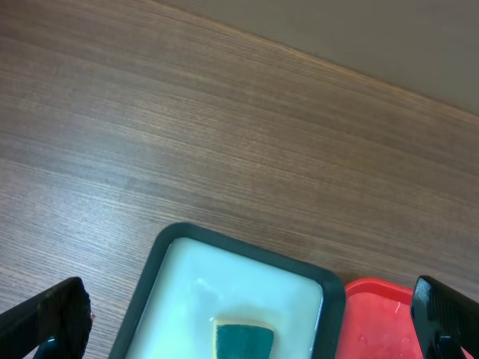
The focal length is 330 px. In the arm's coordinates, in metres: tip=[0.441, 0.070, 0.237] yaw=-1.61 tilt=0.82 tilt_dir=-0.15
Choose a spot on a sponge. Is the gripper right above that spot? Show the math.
Sponge: pixel (244, 339)
Spot straight below the gripper: (219, 297)
Gap right in the image ≈ 0.023 m
Gap up in the image ≈ -0.035 m
Image right, in the arm's axes = (cos(yaw), sin(yaw)) = (cos(-1.61), sin(-1.61)) = (-0.039, -0.999)
Image up, in the arm's axes = (-sin(yaw), cos(yaw)) = (0.999, -0.039)
Move = gap right × image right + gap up × image up = 0.023 × (-0.039, -0.999) + (-0.035) × (0.999, -0.039) = (-0.036, -0.022) m
Goal = tip + move = (0.441, 0.070) + (-0.036, -0.022) = (0.405, 0.048) m
Length of the move = √((-0.036)² + (-0.022)²) = 0.042 m
Lined up (within 0.02 m)? 0.042 ≥ 0.02, so no
